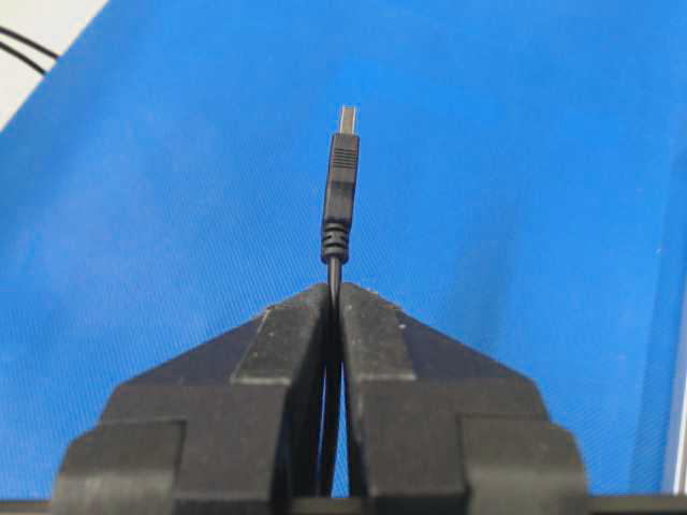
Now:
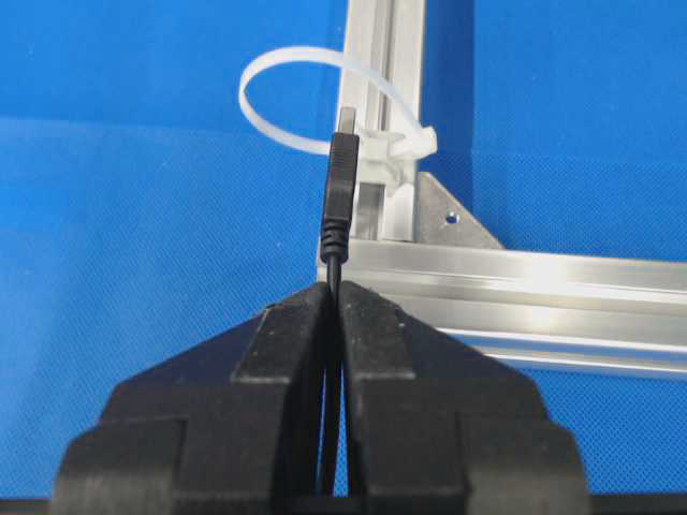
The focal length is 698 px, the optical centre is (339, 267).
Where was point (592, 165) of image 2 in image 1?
out of view
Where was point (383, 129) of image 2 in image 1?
out of view
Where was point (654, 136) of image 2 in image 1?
out of view
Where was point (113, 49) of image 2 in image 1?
out of view
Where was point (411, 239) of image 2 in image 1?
out of view
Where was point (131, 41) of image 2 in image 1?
out of view
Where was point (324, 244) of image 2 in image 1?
moved
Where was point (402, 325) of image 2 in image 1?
on the gripper
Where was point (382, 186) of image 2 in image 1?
out of view
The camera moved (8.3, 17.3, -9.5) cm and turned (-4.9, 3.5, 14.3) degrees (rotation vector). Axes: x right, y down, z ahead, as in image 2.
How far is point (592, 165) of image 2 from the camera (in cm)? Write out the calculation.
Match in image 1: out of view, so can't triangulate
Estimated depth ≈ 26.4 cm
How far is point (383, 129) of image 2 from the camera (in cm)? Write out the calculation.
Match in image 1: out of view, so can't triangulate
Estimated depth ≈ 23.9 cm
